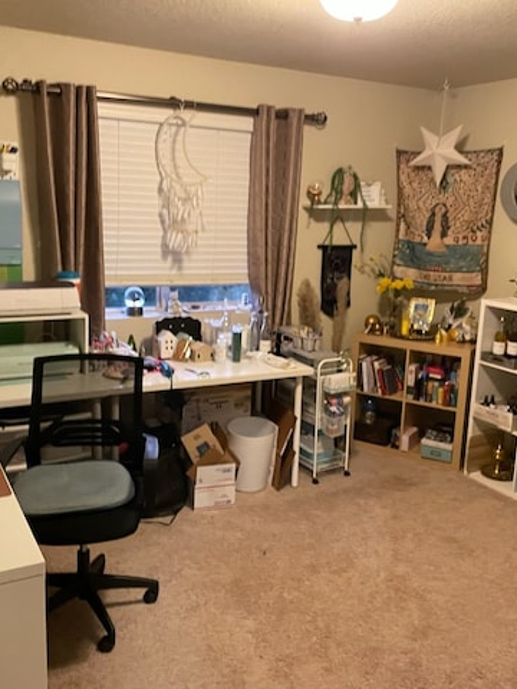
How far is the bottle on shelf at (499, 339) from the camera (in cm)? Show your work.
Endpoints: (501, 316), (498, 356)
True size ≈ 22.9 cm
Size in pixels = √((501 − 498)² + (356 − 316)²) = 40 px
Focal length ≈ 630 px
Depth = focal length × true size ÷ size in pixels = 630 × 22.9 ÷ 40 = 360.7 cm
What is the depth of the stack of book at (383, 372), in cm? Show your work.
Endpoints: (358, 375), (402, 375)
True size ≈ 28.5 cm
Size in pixels = 402 − 358 = 44 px
Depth = focal length × true size ÷ size in pixels = 630 × 28.5 ÷ 44 = 408.1 cm
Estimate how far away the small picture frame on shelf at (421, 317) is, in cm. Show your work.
Endpoints: (421, 297), (421, 337)
True size ≈ 25.5 cm
Size in pixels = 337 − 297 = 40 px
Depth = focal length × true size ÷ size in pixels = 630 × 25.5 ÷ 40 = 401.6 cm
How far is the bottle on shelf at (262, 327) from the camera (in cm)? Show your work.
Endpoints: (261, 296), (261, 351)
True size ≈ 34.1 cm
Size in pixels = 351 − 296 = 55 px
Depth = focal length × true size ÷ size in pixels = 630 × 34.1 ÷ 55 = 390.6 cm
